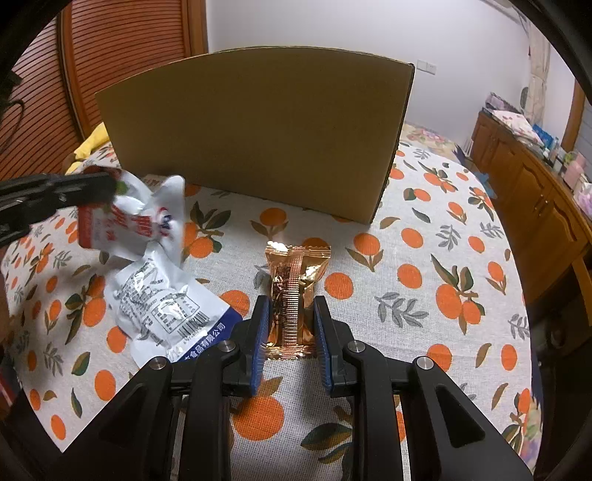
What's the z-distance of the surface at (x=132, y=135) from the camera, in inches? 7 in
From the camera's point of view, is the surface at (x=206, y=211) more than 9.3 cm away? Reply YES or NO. YES
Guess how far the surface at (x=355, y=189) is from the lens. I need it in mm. 150 mm
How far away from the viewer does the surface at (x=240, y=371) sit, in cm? 7 cm
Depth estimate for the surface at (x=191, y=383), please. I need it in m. 0.06 m
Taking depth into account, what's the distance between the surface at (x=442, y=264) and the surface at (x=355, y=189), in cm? 9 cm
